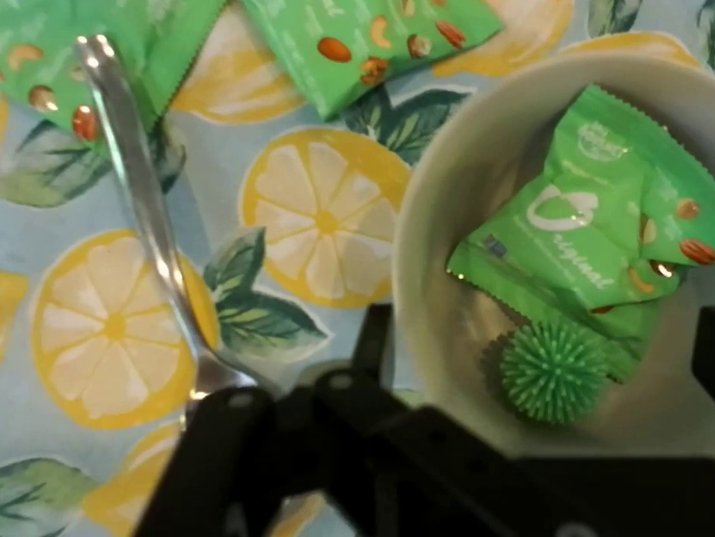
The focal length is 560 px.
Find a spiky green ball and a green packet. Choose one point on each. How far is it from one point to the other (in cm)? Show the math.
Spiky green ball: pixel (553, 362), depth ≈ 20.6 cm
Green packet: pixel (352, 33), depth ≈ 23.1 cm
Offset in the image plane ≈ 15.1 cm
Depth offset = 23.1 - 20.6 = 2.5 cm
Distance = sqrt(offset in the image plane^2 + depth offset^2) = sqrt(15.1^2 + 2.5^2) = 15.3 cm
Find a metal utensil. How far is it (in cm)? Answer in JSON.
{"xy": [218, 376], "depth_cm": 22.4}
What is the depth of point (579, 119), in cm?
20.5
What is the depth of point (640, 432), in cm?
22.1
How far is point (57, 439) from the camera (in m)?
0.23
